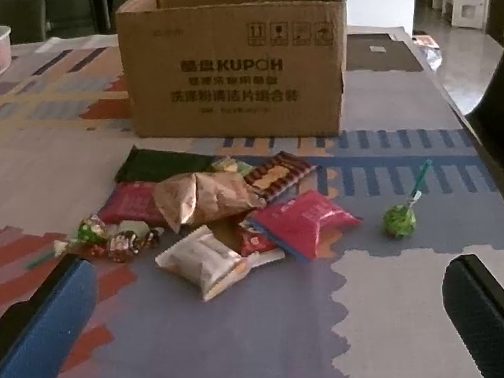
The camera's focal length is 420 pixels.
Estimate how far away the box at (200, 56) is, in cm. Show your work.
Physical span ≈ 23.0 cm
Edges: (121, 57), (346, 55)
Apparent span = √((346 − 121)² + (57 − 55)²) = 225 px
Distance = focal length × physical span ÷ apparent span = 420 × 23.0 ÷ 225 = 42.9 cm
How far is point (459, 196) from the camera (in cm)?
35.3
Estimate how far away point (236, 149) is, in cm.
44.4
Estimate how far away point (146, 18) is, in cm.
39.3
